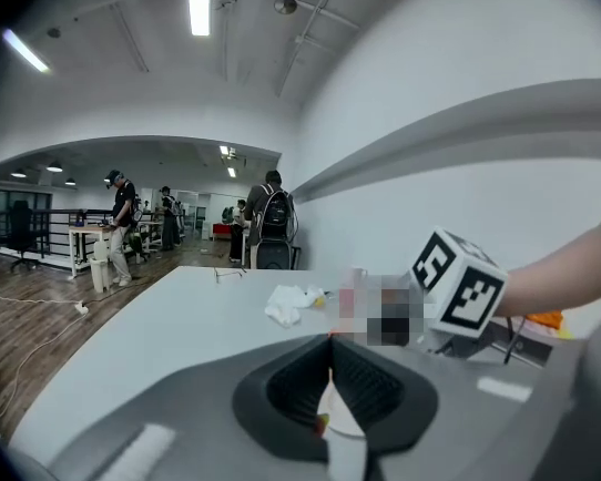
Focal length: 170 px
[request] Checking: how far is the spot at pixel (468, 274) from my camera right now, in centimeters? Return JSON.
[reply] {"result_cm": 8.2}
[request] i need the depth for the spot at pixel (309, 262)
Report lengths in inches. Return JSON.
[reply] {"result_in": 68.7}
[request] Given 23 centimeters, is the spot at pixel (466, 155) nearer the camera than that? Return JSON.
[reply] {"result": false}
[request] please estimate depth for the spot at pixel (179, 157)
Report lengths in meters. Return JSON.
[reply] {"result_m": 3.891}
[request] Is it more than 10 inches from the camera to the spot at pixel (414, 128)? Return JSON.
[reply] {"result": true}
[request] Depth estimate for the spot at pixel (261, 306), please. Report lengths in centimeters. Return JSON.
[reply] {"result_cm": 43.9}
